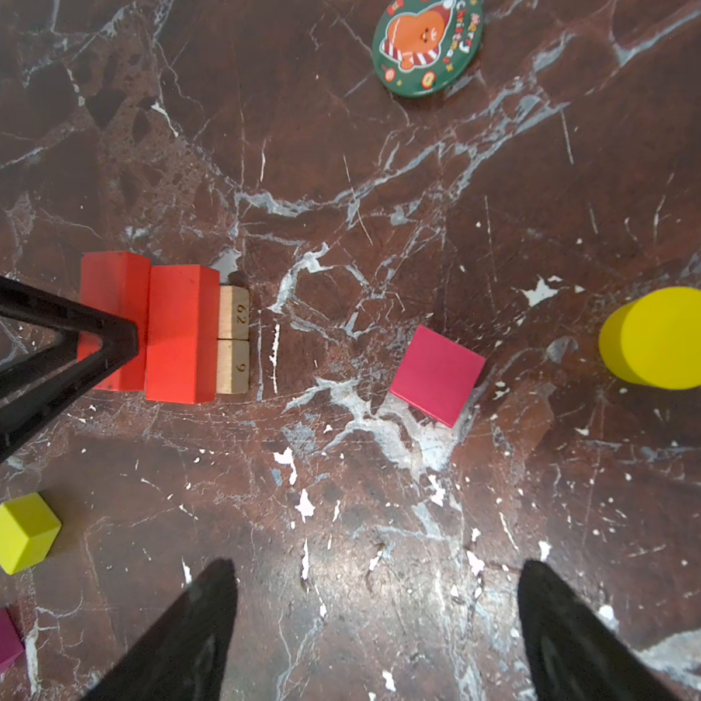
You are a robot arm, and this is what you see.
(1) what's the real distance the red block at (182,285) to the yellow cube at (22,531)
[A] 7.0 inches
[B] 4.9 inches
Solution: A
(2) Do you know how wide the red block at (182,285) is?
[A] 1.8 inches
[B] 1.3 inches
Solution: B
